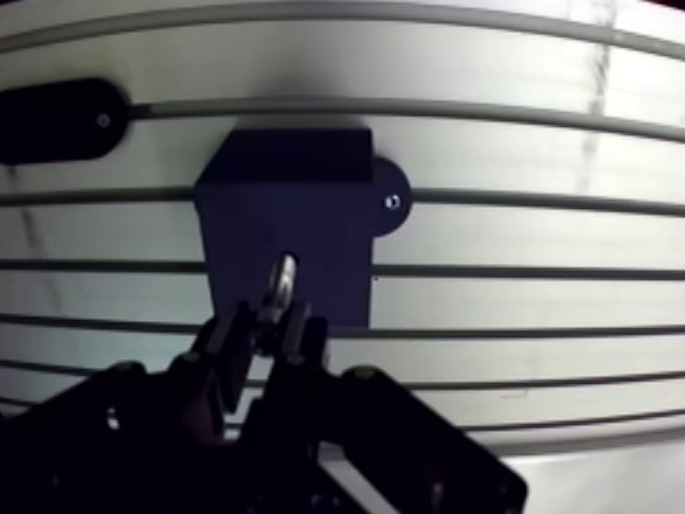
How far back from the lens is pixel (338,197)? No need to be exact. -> approx. 211 millimeters
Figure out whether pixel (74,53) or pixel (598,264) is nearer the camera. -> pixel (74,53)
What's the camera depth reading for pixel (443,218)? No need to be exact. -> approx. 294 millimeters
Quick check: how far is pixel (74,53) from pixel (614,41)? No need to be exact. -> approx. 292 millimeters
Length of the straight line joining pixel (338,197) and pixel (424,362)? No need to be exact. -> approx. 182 millimeters
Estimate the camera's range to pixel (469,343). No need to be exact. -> approx. 344 millimeters
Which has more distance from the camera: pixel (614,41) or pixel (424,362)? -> pixel (424,362)
